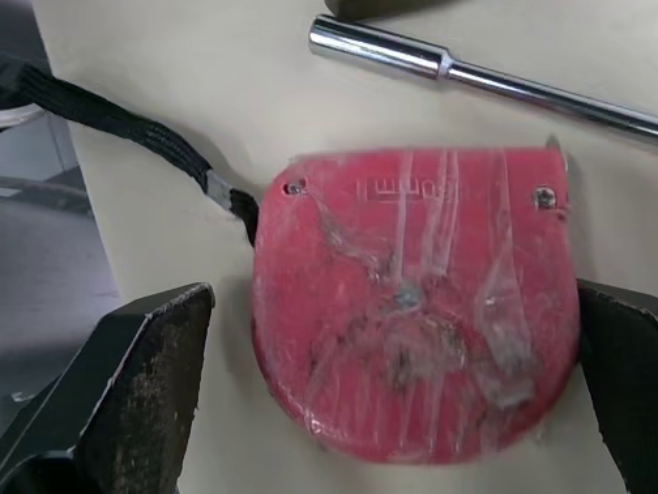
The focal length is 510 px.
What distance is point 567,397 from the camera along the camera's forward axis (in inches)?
3.66

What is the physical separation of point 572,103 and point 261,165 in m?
0.067

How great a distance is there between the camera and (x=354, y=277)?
88 mm

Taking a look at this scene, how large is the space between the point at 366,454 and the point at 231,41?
0.324 feet

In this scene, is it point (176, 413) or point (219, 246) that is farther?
point (219, 246)

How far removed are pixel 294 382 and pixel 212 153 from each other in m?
0.057

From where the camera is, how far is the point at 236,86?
0.397 feet

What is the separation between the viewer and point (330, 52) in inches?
4.71

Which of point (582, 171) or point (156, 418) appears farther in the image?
point (582, 171)

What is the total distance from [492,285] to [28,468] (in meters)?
0.069

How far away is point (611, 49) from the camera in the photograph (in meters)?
0.115

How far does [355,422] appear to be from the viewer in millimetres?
79

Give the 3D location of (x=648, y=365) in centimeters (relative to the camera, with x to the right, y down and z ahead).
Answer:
(4.5, 1.6, 7.0)

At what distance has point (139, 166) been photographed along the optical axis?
0.118m

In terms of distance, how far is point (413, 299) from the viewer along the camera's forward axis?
0.085 meters

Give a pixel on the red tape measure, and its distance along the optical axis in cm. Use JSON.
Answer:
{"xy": [409, 299], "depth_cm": 8.5}

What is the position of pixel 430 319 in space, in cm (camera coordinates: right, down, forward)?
(1.6, 1.2, 8.3)
